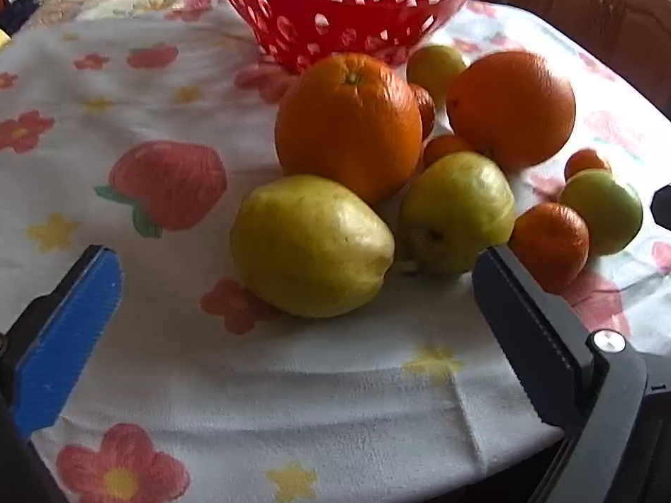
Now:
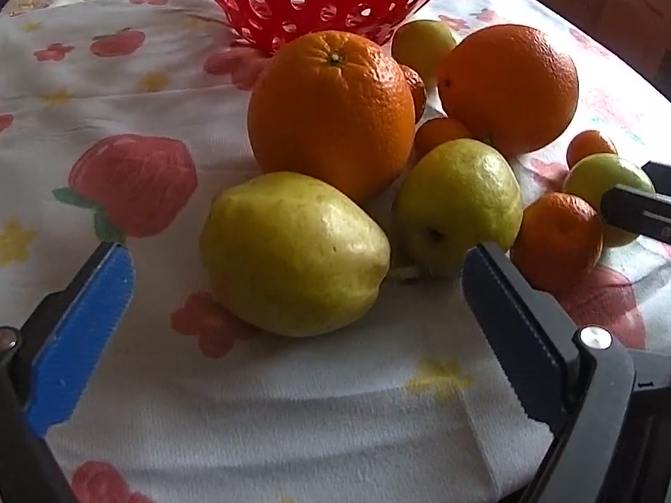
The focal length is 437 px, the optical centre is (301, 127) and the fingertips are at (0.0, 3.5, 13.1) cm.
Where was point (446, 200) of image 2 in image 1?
[446, 205]
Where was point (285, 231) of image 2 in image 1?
[305, 223]
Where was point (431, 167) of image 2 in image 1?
[434, 176]
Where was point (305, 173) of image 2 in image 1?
[324, 176]
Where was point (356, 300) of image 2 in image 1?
[362, 285]
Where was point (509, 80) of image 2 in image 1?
[511, 103]
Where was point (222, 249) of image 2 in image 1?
[250, 239]
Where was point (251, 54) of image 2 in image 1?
[277, 72]
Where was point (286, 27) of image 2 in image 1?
[311, 48]
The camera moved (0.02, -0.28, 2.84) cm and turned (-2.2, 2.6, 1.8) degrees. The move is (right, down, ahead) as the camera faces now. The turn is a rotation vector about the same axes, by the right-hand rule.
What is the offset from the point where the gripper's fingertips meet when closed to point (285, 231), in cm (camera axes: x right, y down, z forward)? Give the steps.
In image 1: (305, 223)
Lens distortion: small
Corrected for the turn = (305, 223) rotated by (2.2, -2.6, -1.8) degrees = (288, 206)
Shift in y = 206 - 231 = -25 px
Pixels from centre = 206 - 127 = 79 px
Depth = (focal length × move down - pixels from centre × move ahead) / shift = (437 × (-0.28) - 79 × 2.84) / (-25) = (-122.36 - 224.36) / (-25) = -346.72 / (-25) = 13.9 cm
Right of the camera = (x - centre x) × depth / focal length = (285 - 301) × 13.9 / 437 = -0.5 cm
Down from the camera = (y - centre y) × depth / focal length = (231 - 127) × 13.9 / 437 = 3.3 cm
Offset = (right, down, depth) - fingertips = (-0.5, 3.3, 13.9) - (0.0, 3.5, 13.1) = (-0.5, -0.2, 0.8) cm
Between the fingers? maybe
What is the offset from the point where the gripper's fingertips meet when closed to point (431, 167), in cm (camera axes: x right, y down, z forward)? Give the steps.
In image 1: (434, 176)
Lens distortion: small
Corrected for the turn = (434, 176) rotated by (2.2, -2.6, -1.8) degrees = (413, 155)
Shift in x = 413 - 431 = -18 px
Pixels from centre = 413 - 301 = 112 px
Depth = (focal length × move right - pixels from centre × move ahead) / shift = (437 × 0.02 - 112 × 2.84) / (-18) = (8.74 - 318.08) / (-18) = -309.34 / (-18) = 17.2 cm
Right of the camera ≈ 5.3 cm
Down from the camera ≈ 1.7 cm
Offset = (right, down, depth) - fingertips = (5.3, 1.7, 17.2) - (0.0, 3.5, 13.1) = (5.3, -1.8, 4.1) cm
Between the fingers? no
